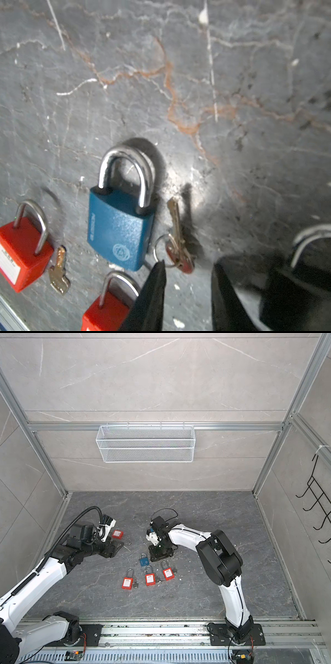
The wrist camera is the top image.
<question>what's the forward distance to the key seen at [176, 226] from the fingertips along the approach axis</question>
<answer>Roughly 9 millimetres.</answer>
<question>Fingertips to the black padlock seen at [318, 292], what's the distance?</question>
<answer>Roughly 56 millimetres.</answer>
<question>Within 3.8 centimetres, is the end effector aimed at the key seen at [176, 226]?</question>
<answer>Yes.</answer>
